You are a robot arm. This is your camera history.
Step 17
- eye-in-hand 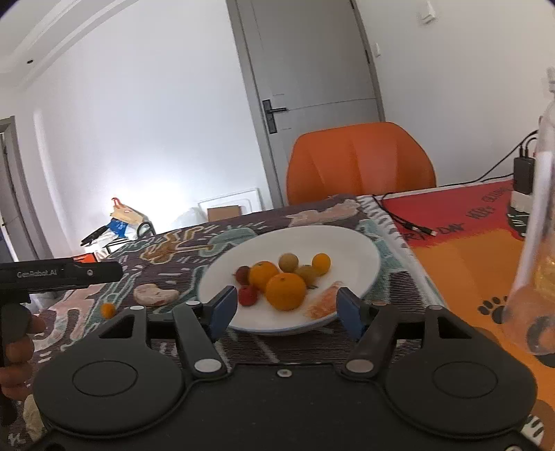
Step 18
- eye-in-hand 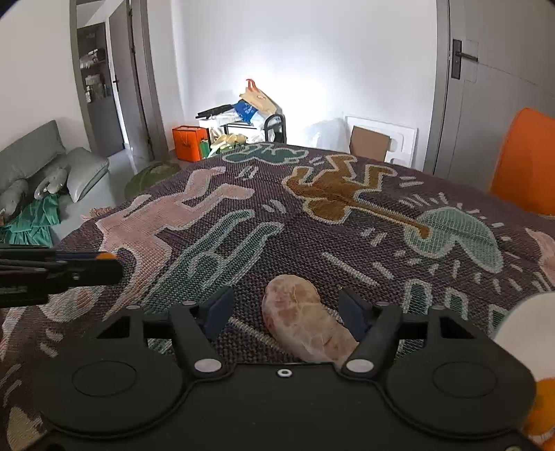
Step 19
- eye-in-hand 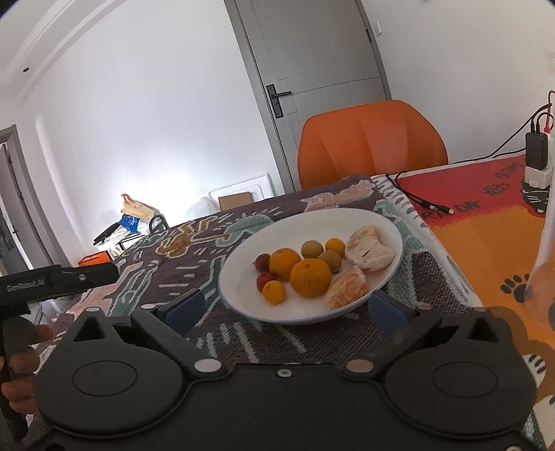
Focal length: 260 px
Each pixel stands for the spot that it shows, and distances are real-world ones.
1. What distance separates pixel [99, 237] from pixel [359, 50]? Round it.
2.43 m
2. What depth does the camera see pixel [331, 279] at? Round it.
0.25 m
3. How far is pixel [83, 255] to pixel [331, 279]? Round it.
2.94 m
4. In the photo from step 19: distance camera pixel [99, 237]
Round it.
1.76 m
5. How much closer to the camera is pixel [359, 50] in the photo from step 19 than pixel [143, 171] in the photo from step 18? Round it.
1.00 m
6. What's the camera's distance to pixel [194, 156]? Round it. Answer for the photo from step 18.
2.26 m
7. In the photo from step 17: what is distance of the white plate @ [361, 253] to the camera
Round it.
0.29 m
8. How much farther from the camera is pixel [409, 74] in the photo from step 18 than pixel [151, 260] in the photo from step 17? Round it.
0.67 m
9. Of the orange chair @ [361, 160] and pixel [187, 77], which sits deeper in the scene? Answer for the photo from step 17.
pixel [187, 77]
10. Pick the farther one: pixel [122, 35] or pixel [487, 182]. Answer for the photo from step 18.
pixel [122, 35]
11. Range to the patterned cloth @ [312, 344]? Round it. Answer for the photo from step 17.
0.21 m
